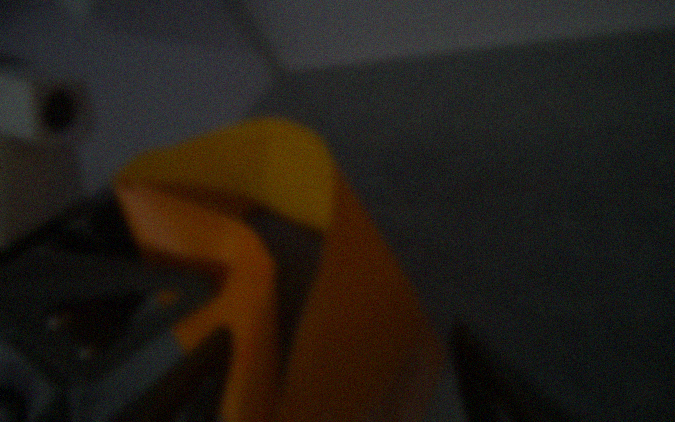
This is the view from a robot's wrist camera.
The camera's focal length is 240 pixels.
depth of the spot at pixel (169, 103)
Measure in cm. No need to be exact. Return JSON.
{"value_cm": 54}
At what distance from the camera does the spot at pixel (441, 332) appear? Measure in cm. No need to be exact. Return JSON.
{"value_cm": 19}
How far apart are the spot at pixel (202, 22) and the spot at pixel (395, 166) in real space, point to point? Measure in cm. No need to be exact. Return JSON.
{"value_cm": 60}
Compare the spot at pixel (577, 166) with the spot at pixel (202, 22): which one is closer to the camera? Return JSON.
{"value": "spot at pixel (577, 166)"}
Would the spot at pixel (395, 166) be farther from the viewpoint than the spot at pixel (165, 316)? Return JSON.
{"value": true}
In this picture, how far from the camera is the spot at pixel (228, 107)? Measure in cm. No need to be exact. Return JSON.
{"value_cm": 63}
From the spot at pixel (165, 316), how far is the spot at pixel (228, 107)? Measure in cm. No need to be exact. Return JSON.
{"value_cm": 62}
